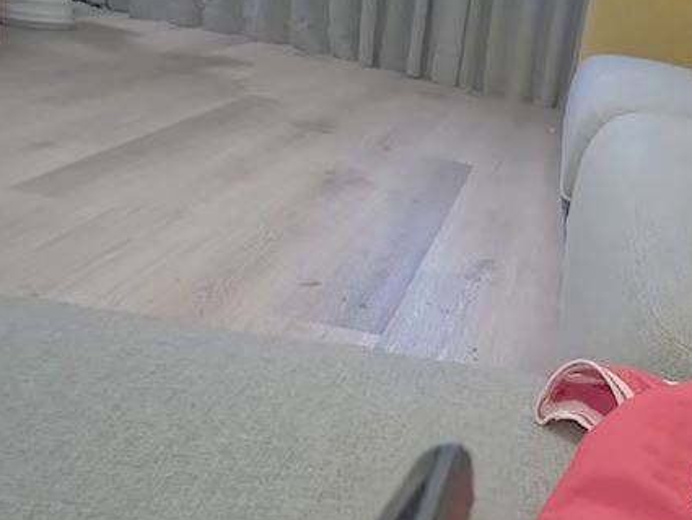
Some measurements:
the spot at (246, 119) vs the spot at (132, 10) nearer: The spot at (246, 119).
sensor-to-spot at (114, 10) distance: 3.90 metres.
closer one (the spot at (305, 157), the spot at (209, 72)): The spot at (305, 157).
